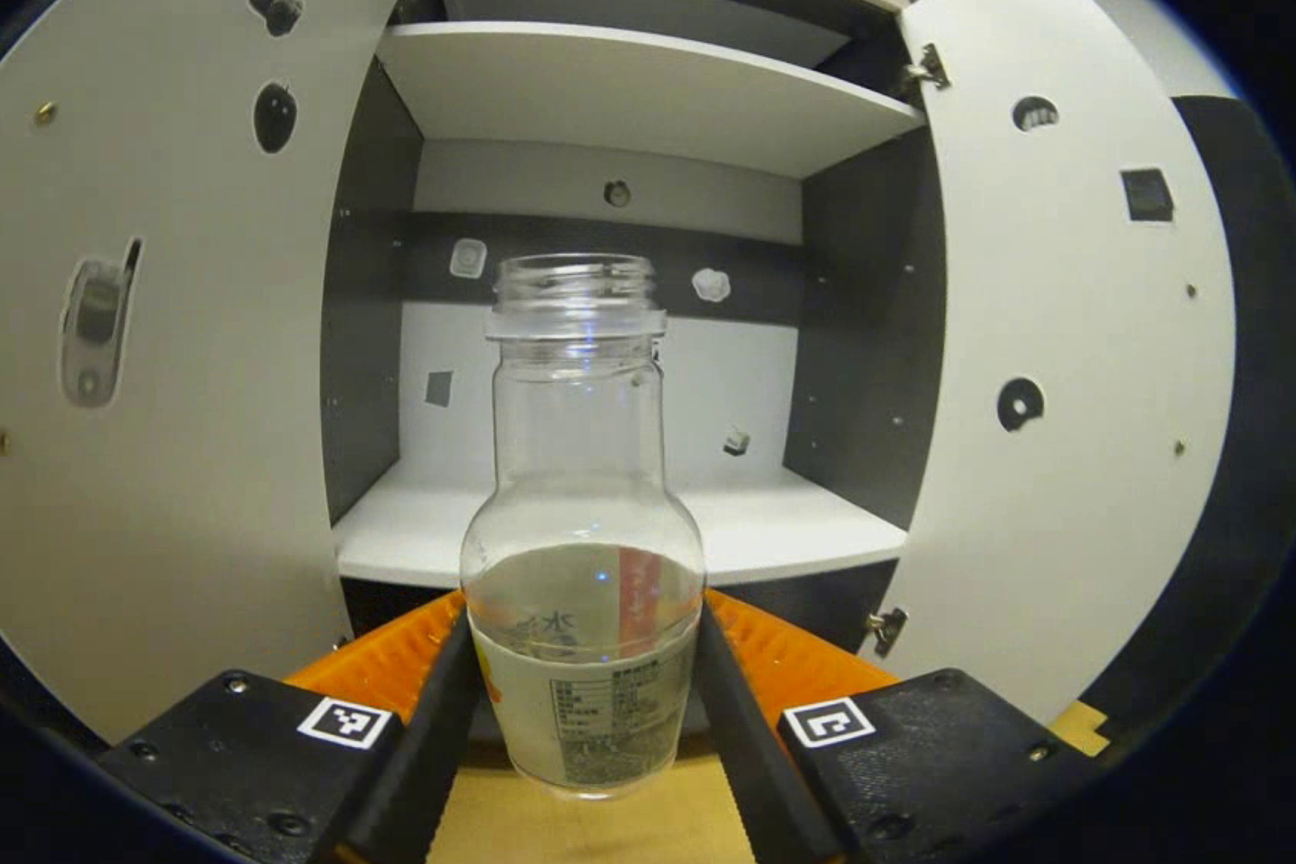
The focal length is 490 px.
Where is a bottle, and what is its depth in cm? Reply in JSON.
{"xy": [580, 549], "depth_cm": 9.5}
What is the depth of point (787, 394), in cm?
57.2
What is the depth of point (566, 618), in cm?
9.2
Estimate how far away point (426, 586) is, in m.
0.283
